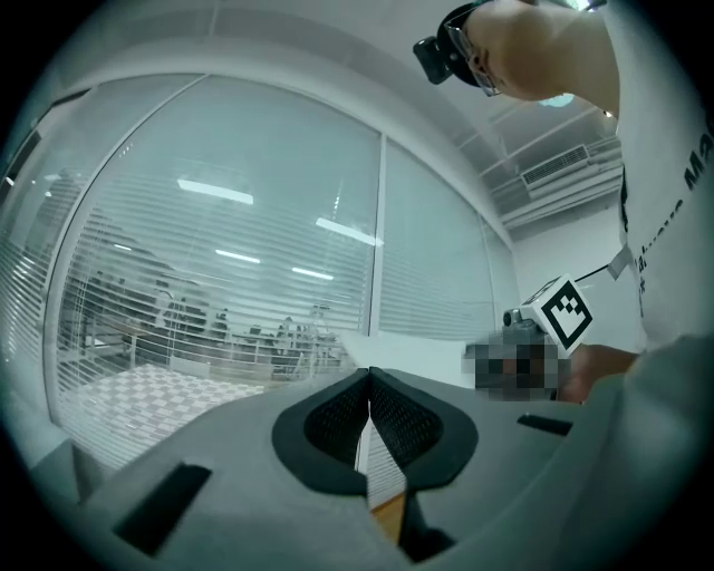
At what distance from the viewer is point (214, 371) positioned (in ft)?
0.941

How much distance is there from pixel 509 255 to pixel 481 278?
1.218 metres

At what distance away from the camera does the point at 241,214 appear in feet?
1.248

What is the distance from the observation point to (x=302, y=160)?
1.669ft

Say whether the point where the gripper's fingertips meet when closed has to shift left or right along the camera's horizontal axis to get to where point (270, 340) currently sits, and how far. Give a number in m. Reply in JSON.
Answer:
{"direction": "left", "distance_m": 0.234}

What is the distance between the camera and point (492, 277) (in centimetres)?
116.8

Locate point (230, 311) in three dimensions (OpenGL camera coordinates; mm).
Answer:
(-311, -63, -335)

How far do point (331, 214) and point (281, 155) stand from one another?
28.9 centimetres

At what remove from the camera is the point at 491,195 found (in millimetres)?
1830

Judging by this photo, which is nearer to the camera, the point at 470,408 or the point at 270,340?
the point at 470,408

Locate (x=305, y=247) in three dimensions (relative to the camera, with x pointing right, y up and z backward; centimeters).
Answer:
(-16.5, 11.0, -46.4)

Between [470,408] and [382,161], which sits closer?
[470,408]

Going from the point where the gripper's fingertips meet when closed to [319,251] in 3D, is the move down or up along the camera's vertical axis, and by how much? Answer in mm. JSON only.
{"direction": "up", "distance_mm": 154}

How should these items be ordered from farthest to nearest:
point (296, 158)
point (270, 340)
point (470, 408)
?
1. point (296, 158)
2. point (270, 340)
3. point (470, 408)

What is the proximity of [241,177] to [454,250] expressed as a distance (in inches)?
40.98

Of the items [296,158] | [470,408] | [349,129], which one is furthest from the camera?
[349,129]

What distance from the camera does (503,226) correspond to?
181.7 centimetres

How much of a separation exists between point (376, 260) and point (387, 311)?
0.601 feet

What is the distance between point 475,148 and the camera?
4.994ft

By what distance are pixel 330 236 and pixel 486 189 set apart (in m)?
2.459

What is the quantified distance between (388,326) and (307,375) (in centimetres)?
30.1

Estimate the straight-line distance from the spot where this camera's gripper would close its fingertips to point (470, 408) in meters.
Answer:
0.066

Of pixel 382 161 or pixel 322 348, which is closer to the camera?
pixel 322 348

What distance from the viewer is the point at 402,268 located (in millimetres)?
646

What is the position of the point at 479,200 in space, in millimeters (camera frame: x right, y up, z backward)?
(1193, 871, -1409)

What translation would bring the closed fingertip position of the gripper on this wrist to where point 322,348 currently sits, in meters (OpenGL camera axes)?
(-0.116, -0.120, -0.328)

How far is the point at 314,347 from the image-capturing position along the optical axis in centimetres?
42.5
